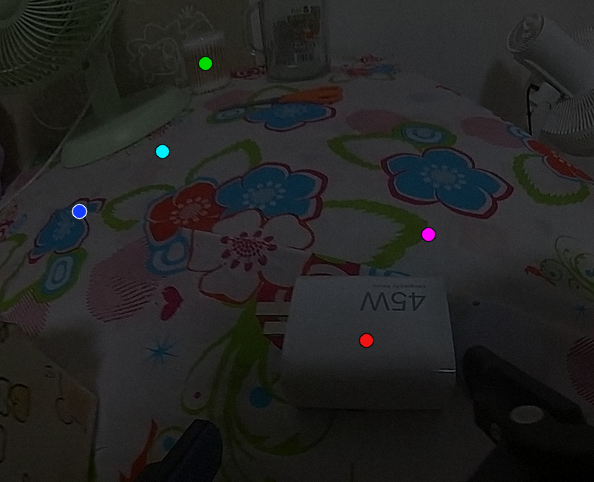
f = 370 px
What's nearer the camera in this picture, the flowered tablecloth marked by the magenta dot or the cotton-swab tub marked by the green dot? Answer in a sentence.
Of the two, the flowered tablecloth marked by the magenta dot and the cotton-swab tub marked by the green dot, the one nearest the camera is the flowered tablecloth.
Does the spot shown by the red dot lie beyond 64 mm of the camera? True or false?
True
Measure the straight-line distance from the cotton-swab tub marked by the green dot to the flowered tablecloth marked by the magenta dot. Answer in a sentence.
The actual distance between the cotton-swab tub marked by the green dot and the flowered tablecloth marked by the magenta dot is close to 383 mm.
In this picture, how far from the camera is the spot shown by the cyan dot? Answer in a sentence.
Relative to the camera, the spot shown by the cyan dot sits at a depth of 320 mm.
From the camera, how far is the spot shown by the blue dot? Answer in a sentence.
From the lens, the spot shown by the blue dot is about 275 mm away.
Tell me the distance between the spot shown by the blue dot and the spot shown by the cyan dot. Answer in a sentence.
The estimated distance from the spot shown by the cyan dot to the spot shown by the blue dot is 91 mm.
